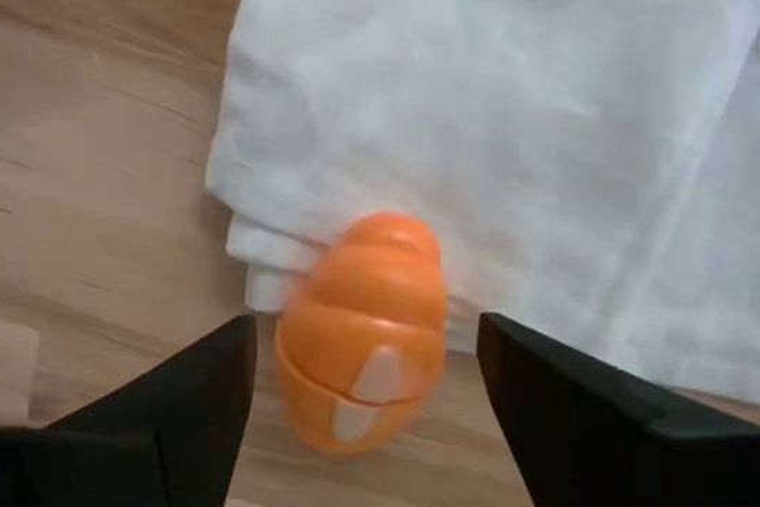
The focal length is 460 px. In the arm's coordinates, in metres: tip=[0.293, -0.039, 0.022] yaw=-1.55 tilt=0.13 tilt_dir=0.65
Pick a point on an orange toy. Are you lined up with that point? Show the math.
Orange toy: at (359, 345)
Spot straight below the gripper: (374, 331)
Gap right in the picture: about -0.004 m
Gap up in the picture: about -0.001 m
Picture right, in the arm's axes = (cos(yaw), sin(yaw)) = (cos(-1.55), sin(-1.55)) = (0.021, -1.000)
Picture up, in the arm's axes = (-sin(yaw), cos(yaw)) = (1.000, 0.021)
Move = gap right * picture right + gap up * picture up = -0.004 * (0.021, -1.000) + (-0.001) * (1.000, 0.021) = (-0.001, 0.004) m
Target = tip + move = (0.293, -0.039) + (-0.001, 0.004) = (0.292, -0.035) m
Length of the move = sqrt((-0.001)^2 + 0.004^2) = 0.004 m
Lined up (within 0.02 m)? 0.004 < 0.02, so yes
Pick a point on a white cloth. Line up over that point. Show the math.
White cloth: at (510, 119)
Spot straight below the gripper: (374, 331)
Gap right in the picture: about 0.034 m
Gap up in the picture: about 0.050 m
Picture right, in the arm's axes = (cos(yaw), sin(yaw)) = (cos(-1.55), sin(-1.55)) = (0.021, -1.000)
Picture up, in the arm's axes = (-sin(yaw), cos(yaw)) = (1.000, 0.021)
Move = gap right * picture right + gap up * picture up = 0.034 * (0.021, -1.000) + 0.050 * (1.000, 0.021) = (0.051, -0.033) m
Target = tip + move = (0.293, -0.039) + (0.051, -0.033) = (0.344, -0.072) m
Length of the move = sqrt(0.051^2 + (-0.033)^2) = 0.061 m
Lined up to begin with (within 0.02 m)? 0.061 >= 0.02, so no
